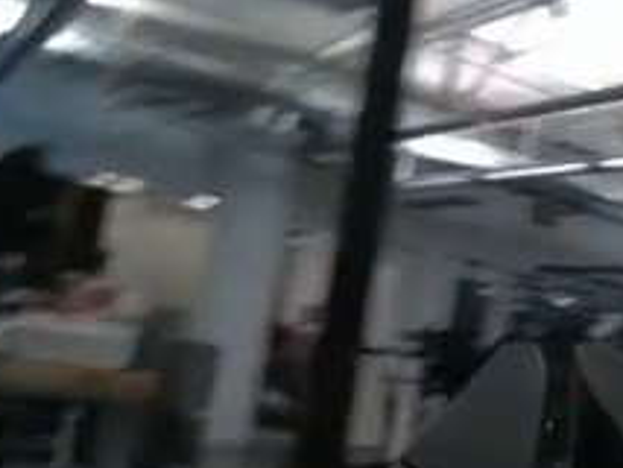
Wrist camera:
Point 440,352 is at a depth of 460 cm.
Taking depth into account, point 255,13 and point 536,214 are 173 cm apart.
Point 460,232 lies at roughly 479 cm from the camera.
The distance between the lens and point 466,267 is 475 cm.
Point 255,13 is at a depth of 443 cm.
The distance between the lens and point 536,214 is 483 cm.
The distance separating point 288,65 and point 440,352 is roughly 158 cm.
